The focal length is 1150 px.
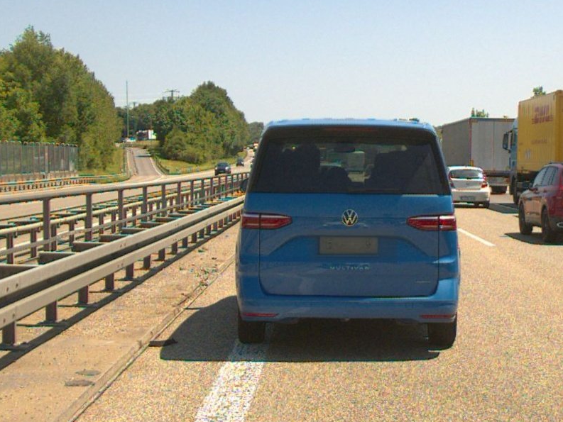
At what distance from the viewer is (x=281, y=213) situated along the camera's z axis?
9.16m

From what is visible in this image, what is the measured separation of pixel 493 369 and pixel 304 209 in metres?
1.91

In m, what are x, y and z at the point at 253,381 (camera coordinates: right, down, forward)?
(-0.20, 1.14, 8.17)

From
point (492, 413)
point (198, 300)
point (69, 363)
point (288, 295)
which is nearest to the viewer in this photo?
point (492, 413)

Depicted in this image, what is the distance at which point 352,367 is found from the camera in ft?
28.7

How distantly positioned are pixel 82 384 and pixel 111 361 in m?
0.82

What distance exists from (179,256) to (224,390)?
10.1 m

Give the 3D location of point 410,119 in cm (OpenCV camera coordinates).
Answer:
(107, -72, 946)

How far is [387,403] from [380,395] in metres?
0.20

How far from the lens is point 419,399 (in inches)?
295

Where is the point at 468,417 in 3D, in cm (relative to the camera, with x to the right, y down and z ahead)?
(115, 121, 706)

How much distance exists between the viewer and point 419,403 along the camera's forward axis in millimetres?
7398

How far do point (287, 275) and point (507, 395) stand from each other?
2.26m

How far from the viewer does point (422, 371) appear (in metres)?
8.57

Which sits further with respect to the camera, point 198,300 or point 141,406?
point 198,300

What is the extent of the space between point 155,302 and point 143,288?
1.51m

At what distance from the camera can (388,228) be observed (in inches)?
360

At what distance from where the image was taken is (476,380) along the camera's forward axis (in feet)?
26.8

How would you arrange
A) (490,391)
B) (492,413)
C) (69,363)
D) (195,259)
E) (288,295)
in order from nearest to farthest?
(492,413), (490,391), (69,363), (288,295), (195,259)

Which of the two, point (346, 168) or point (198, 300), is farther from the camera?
point (198, 300)

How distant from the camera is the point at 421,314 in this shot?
9.09 m

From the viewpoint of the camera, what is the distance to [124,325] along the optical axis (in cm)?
1036

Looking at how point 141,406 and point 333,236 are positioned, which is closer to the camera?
point 141,406
